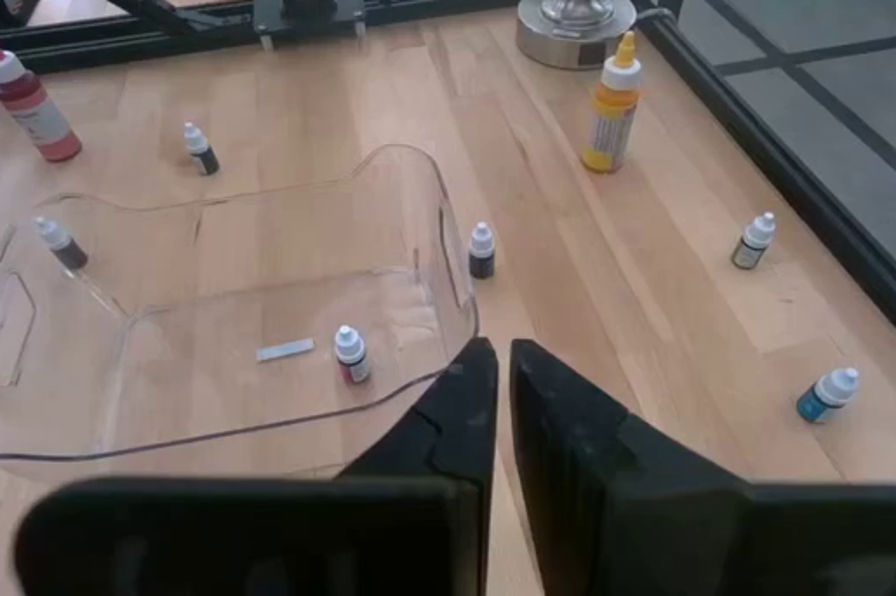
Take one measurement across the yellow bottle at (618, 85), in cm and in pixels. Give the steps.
Physical size ≈ 11.3 cm
Opposite edges: (597, 171), (632, 31)
Size in the image = √((632 − 597)² + (171 − 31)²) = 144 px
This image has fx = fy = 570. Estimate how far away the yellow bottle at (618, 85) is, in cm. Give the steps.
Depth = focal length × physical size / size in the image = 570 × 11.3 / 144 = 44.7 cm
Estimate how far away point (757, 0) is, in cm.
256.4
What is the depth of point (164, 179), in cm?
50.2
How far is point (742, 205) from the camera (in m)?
0.457
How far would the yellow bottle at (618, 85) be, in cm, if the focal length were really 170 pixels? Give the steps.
Depth = focal length × physical size / size in the image = 170 × 11.3 / 144 = 13.3 cm
